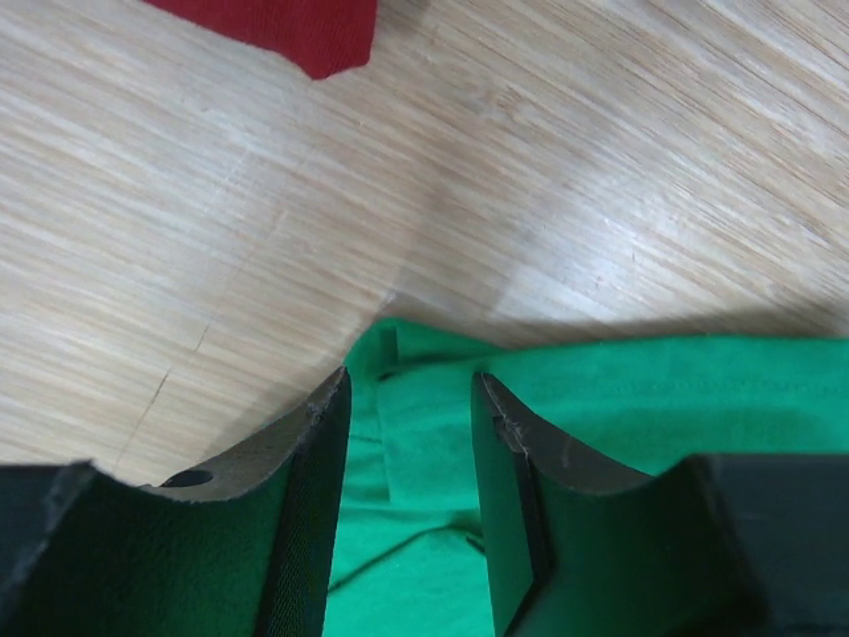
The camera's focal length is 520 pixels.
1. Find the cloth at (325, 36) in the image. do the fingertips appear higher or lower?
Lower.
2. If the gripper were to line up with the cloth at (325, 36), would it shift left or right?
Left.
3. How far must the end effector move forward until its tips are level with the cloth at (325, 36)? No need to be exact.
Roughly 0.02 meters.
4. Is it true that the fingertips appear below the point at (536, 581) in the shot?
No.
